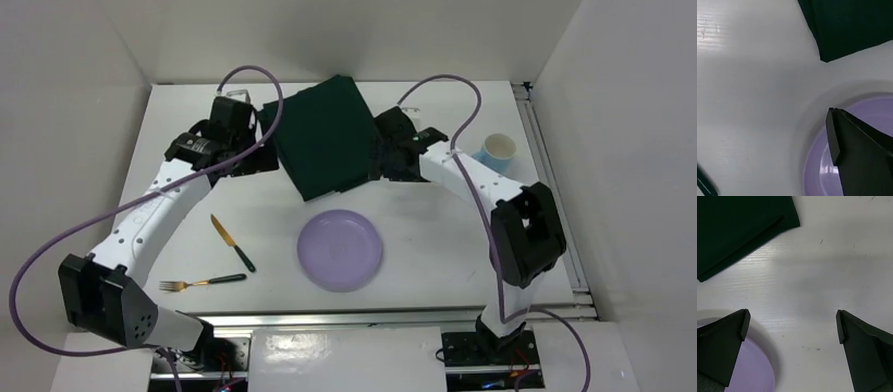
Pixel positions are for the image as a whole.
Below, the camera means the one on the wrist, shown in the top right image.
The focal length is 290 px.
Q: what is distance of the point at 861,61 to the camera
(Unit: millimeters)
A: It's about 362 mm away.
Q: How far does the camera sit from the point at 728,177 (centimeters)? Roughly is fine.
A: The depth is 36 cm.
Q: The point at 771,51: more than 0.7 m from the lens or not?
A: no
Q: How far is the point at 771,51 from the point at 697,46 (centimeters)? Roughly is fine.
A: Roughly 9 cm in a straight line.
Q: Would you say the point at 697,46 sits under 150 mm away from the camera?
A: no
